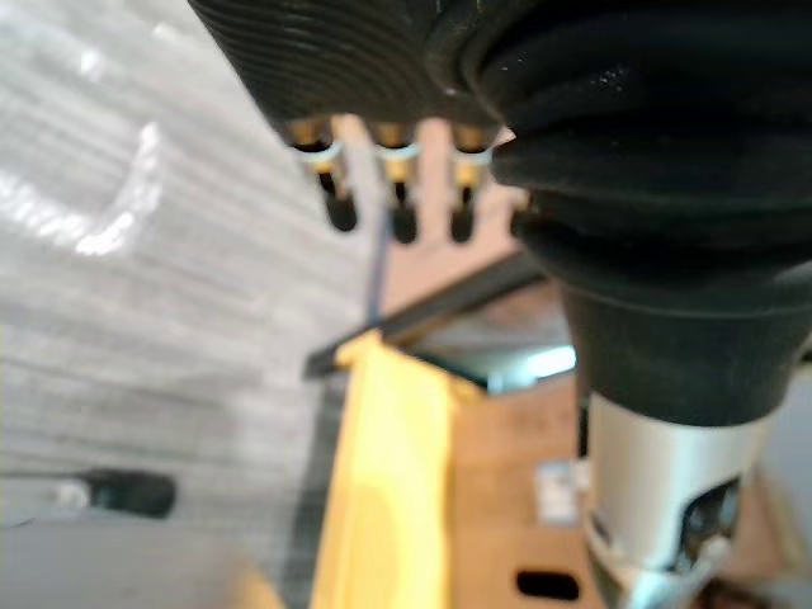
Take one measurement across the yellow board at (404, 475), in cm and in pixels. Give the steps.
True size ≈ 16.2 cm
Edges: (333, 468), (449, 481)
Size in pixels = √((449 − 333)² + (481 − 468)²) = 117 px
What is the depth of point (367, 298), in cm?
82.3
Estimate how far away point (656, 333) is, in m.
0.086
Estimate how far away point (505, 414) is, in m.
0.499
